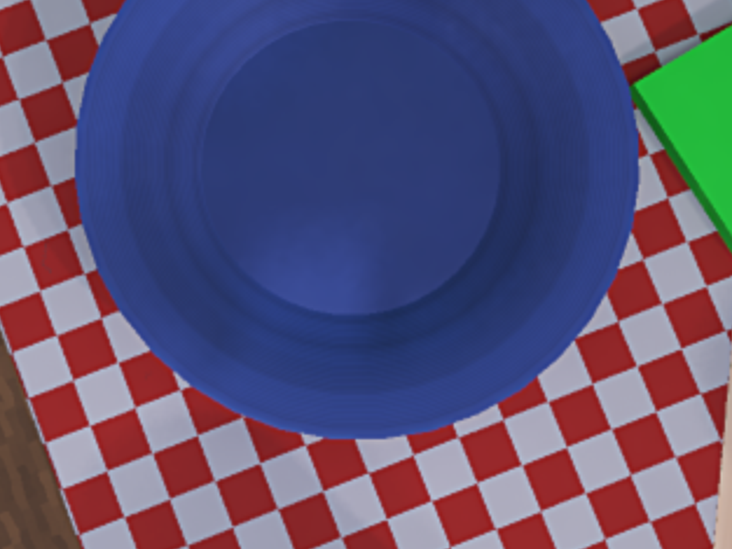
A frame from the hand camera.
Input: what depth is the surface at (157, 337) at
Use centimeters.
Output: 21.1 centimeters
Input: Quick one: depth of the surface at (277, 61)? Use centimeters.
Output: 23.8 centimeters
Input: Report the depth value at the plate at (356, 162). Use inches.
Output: 9.4 inches
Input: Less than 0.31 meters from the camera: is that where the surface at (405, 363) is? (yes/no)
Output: yes
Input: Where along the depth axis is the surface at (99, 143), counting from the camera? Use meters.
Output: 0.213 meters
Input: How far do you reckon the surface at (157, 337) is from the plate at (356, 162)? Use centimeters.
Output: 8.7 centimeters
